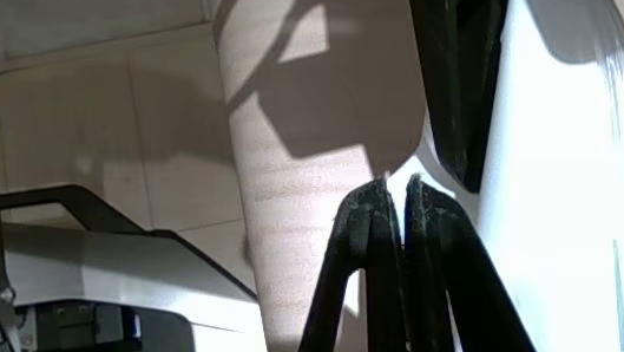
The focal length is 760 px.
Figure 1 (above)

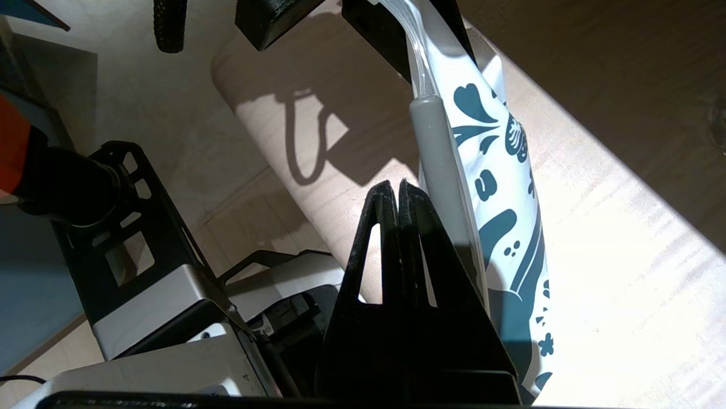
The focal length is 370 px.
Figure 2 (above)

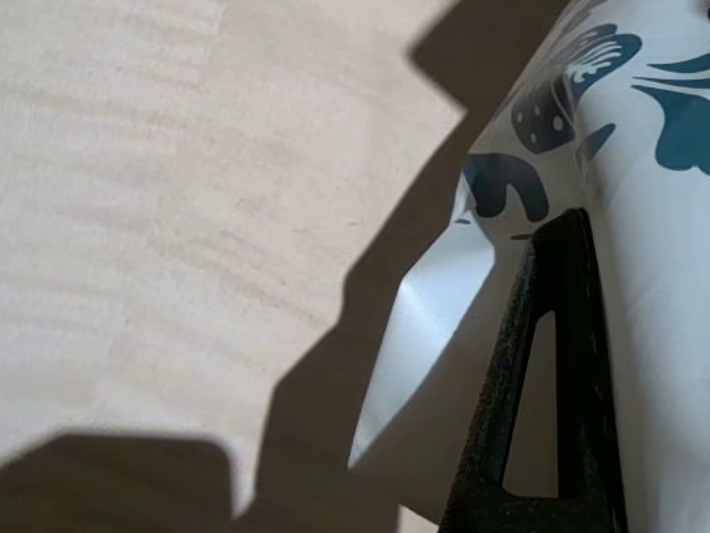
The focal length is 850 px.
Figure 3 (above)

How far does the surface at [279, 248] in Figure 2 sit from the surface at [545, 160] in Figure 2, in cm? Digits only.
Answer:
104
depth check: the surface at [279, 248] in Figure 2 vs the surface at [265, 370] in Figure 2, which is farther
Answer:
surface at [279, 248] in Figure 2
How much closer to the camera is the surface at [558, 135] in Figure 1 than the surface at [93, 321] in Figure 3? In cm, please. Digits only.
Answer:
6
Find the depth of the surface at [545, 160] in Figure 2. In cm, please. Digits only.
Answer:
28
